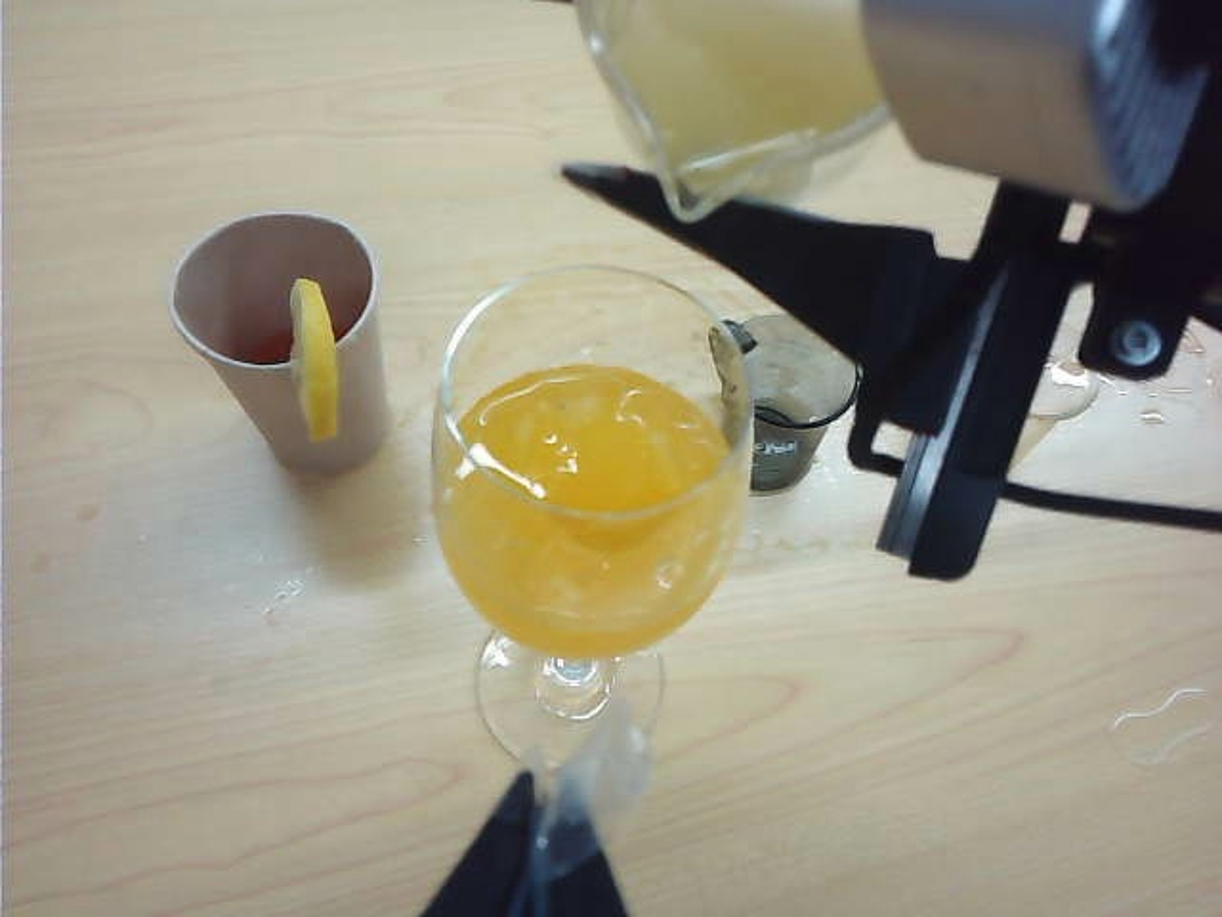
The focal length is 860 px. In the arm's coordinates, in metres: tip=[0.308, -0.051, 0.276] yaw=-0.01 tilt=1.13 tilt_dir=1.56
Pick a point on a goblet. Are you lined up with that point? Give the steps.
Goblet: pixel (583, 497)
Spot straight below the gripper: below the picture
Offset right in the picture ~ 0.000 m
Offset up in the picture ~ 0.079 m
Picture right, in the arm's axes = (cos(yaw), sin(yaw)) = (cos(-0.01), sin(-0.01)) = (1.000, -0.010)
Picture up, in the arm's axes = (-sin(yaw), cos(yaw)) = (0.010, 1.000)
Move = offset right * picture right + offset up * picture up = 0.000 * (1.000, -0.010) + 0.079 * (0.010, 1.000) = (0.001, 0.079) m
Target = tip + move = (0.308, -0.051) + (0.001, 0.079) = (0.309, 0.028) m
Length of the move = sqrt(0.001**2 + 0.079**2) = 0.079 m
Lined up (within 0.02 m)? 0.079 >= 0.02, so no
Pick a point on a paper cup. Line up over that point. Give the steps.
Paper cup: pixel (277, 335)
Spot straight below the gripper: below the picture
Offset right in the picture ~ -0.140 m
Offset up in the picture ~ 0.235 m
Picture right, in the arm's axes = (cos(yaw), sin(yaw)) = (cos(-0.01), sin(-0.01)) = (1.000, -0.010)
Picture up, in the arm's axes = (-sin(yaw), cos(yaw)) = (0.010, 1.000)
Move = offset right * picture right + offset up * picture up = -0.140 * (1.000, -0.010) + 0.235 * (0.010, 1.000) = (-0.138, 0.236) m
Target = tip + move = (0.308, -0.051) + (-0.138, 0.236) = (0.170, 0.185) m
Length of the move = sqrt((-0.138)**2 + 0.236**2) = 0.273 m
Already lined up (within 0.02 m)? 0.273 >= 0.02, so no
